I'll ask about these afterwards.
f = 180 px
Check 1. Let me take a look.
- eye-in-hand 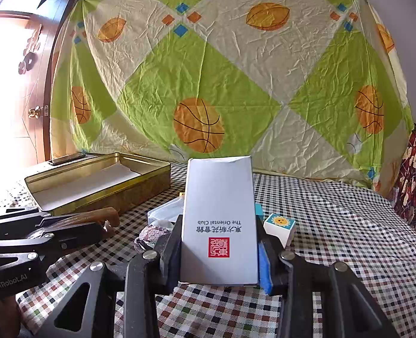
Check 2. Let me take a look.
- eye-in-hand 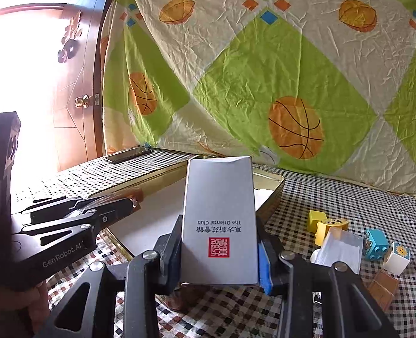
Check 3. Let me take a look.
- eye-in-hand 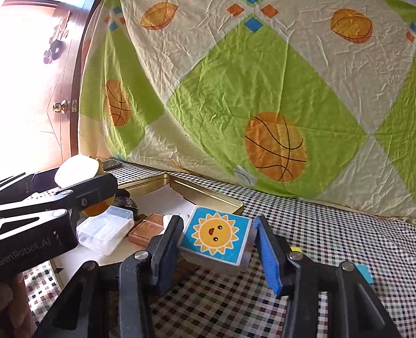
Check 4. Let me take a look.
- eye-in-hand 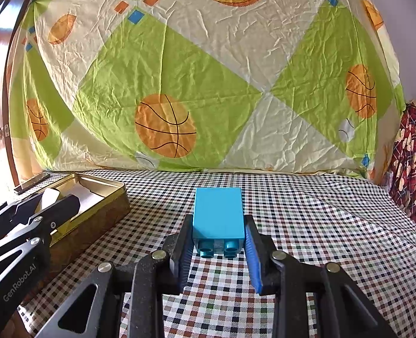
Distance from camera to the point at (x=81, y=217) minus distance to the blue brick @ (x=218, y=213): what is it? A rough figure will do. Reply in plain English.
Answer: Depth difference is 94 millimetres.
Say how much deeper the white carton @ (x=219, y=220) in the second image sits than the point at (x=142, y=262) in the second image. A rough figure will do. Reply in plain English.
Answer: Approximately 24 millimetres.
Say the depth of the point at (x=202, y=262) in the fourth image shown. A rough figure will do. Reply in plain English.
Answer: About 208 millimetres from the camera.
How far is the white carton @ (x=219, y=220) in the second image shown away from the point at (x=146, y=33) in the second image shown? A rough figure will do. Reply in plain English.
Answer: I get 720 millimetres.
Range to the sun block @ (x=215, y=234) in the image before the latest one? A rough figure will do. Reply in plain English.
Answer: Looks like 101 millimetres.
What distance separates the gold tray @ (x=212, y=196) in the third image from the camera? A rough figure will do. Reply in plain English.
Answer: Approximately 338 millimetres.
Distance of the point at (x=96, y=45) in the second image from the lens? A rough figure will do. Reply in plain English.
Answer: Around 573 millimetres.
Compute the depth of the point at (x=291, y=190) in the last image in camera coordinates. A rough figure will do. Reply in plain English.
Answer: That's 373 millimetres.
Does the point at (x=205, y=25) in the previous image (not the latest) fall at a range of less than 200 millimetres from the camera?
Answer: no
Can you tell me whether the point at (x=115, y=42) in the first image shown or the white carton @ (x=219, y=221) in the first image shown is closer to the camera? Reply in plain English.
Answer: Closer: the white carton @ (x=219, y=221) in the first image shown
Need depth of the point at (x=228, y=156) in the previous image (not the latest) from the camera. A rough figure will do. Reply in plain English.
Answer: It's 460 millimetres away.
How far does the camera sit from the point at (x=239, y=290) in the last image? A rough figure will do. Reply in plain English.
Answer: Roughly 164 millimetres.
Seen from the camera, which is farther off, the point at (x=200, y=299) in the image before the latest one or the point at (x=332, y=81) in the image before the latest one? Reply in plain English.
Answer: I'd go with the point at (x=332, y=81) in the image before the latest one.
